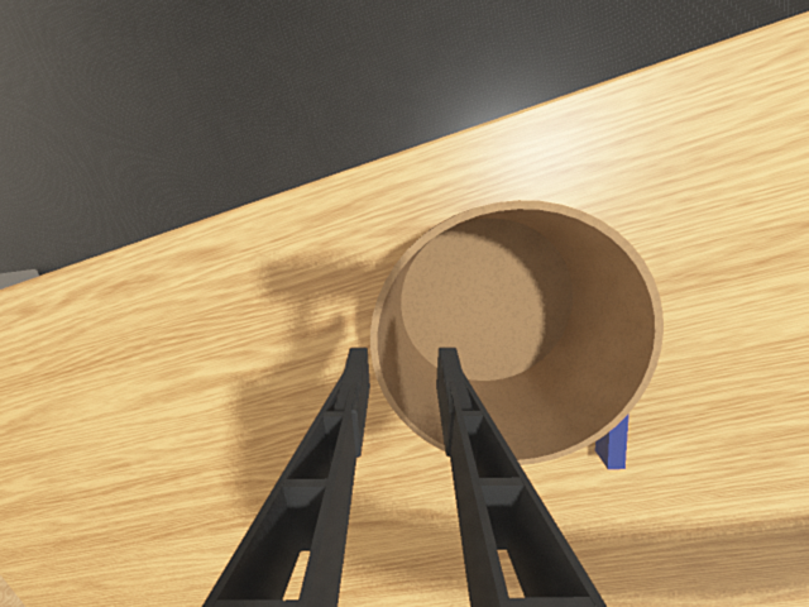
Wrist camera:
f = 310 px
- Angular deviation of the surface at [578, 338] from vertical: 5 degrees
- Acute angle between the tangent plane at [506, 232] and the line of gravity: 90 degrees
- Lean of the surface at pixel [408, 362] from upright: 4 degrees
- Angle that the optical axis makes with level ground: 74 degrees
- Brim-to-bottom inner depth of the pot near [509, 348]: 0.074 metres
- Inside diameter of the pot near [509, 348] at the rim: 0.124 metres
